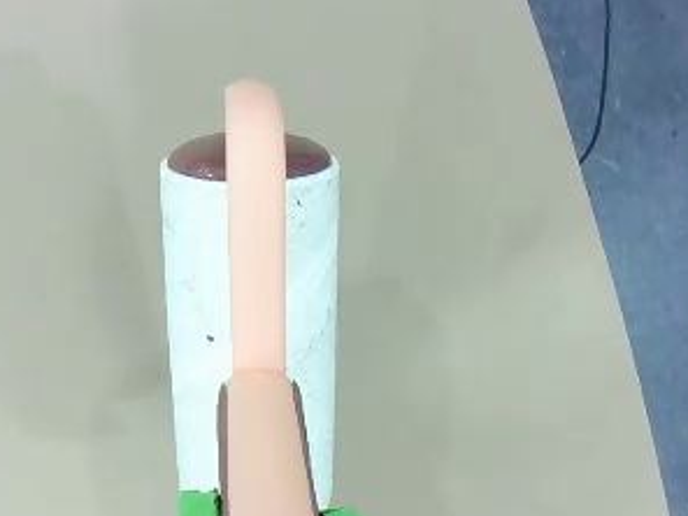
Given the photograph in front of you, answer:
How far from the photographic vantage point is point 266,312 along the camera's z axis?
0.549ft

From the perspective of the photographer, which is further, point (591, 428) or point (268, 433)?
point (591, 428)

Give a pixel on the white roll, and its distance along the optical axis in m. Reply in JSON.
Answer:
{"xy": [198, 321], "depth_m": 0.187}

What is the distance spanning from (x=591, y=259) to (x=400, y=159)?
0.295 feet

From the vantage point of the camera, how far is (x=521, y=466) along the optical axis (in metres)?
0.338

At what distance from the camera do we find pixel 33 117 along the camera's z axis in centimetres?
29.4

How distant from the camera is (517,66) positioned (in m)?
0.324

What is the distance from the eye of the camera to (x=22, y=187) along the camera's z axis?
0.295m

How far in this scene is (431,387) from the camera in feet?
1.078

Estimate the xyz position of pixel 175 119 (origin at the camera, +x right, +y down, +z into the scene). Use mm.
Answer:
(-61, -51, 303)

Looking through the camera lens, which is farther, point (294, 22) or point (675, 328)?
point (675, 328)

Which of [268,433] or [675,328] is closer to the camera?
[268,433]

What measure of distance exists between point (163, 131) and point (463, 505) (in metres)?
0.191

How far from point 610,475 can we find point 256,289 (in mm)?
240

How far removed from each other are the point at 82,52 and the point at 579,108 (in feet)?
3.431

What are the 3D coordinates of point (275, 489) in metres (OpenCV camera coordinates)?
(-0.011, 0.038, 0.134)

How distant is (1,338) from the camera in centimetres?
29.8

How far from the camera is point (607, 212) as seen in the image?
1248 millimetres
